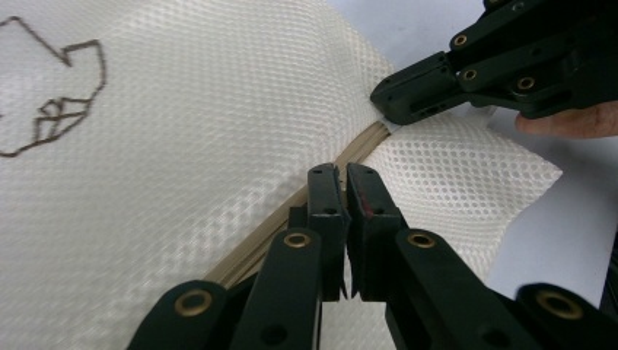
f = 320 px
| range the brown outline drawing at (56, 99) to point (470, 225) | 19 centimetres |
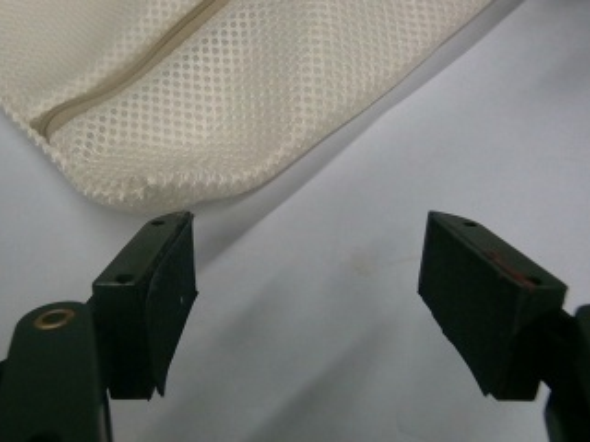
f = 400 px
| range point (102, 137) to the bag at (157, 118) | 2 centimetres |
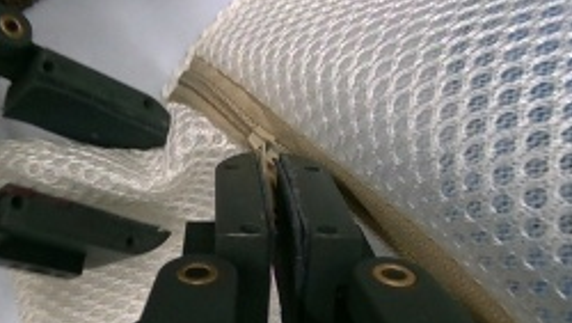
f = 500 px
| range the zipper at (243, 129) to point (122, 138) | 3 centimetres |
